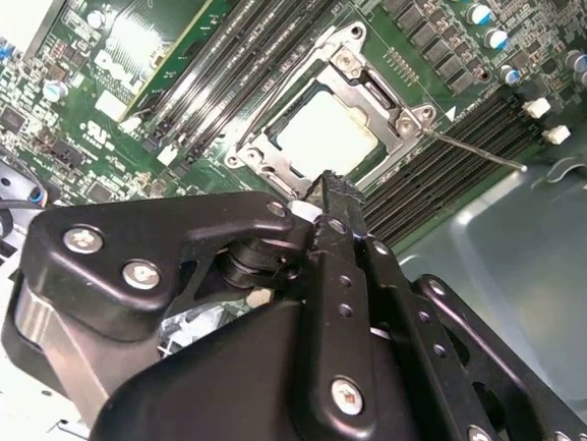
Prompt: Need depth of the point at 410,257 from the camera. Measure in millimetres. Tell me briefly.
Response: 254 mm or so.

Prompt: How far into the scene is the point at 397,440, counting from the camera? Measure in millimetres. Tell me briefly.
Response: Looks like 66 mm.

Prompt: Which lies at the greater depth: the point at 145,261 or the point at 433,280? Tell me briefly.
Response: The point at 433,280, I'd say.

